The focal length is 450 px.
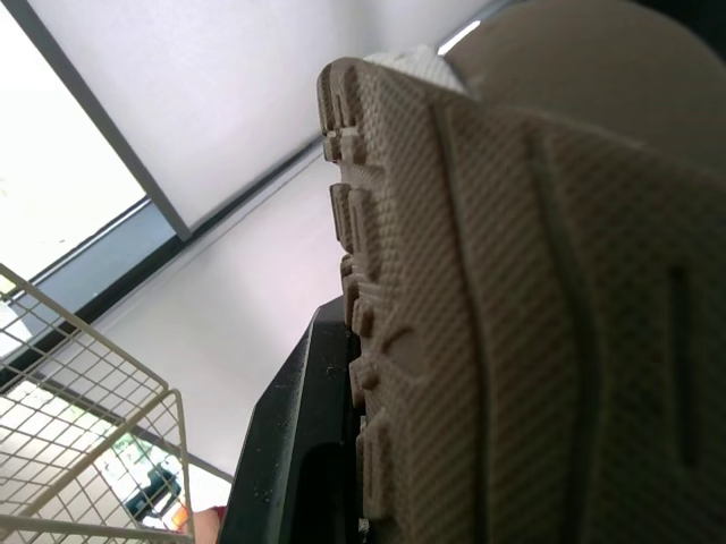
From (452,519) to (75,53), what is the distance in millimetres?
959

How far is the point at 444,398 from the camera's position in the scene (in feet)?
0.210

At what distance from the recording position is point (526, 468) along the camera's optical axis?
2.37 inches

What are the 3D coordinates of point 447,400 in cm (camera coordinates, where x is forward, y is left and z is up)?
(6.4, -1.2, -1.8)

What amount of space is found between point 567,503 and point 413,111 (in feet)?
0.191

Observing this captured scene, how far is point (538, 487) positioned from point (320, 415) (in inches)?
1.26

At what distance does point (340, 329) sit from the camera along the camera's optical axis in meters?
0.079

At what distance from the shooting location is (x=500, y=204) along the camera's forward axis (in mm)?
60

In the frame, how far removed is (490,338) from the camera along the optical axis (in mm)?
61

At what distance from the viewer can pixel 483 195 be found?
0.061 meters

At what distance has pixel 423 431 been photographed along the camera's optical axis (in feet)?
0.215

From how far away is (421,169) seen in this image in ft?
0.209

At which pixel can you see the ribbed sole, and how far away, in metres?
(545,319), 0.059 metres

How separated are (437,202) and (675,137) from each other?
0.037 metres

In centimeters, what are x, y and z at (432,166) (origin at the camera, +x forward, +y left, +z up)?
(6.3, -1.0, 1.5)
